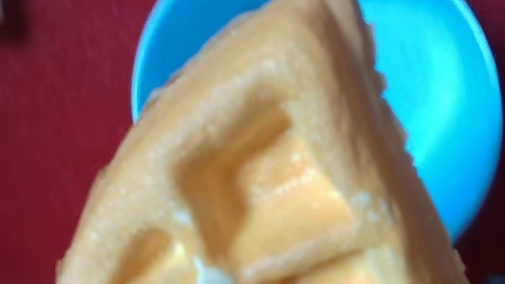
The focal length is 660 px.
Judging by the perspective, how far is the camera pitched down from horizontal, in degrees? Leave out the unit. 70
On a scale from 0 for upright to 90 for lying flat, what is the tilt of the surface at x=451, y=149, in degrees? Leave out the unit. 20
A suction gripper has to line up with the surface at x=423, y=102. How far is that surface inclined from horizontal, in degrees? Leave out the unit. 15
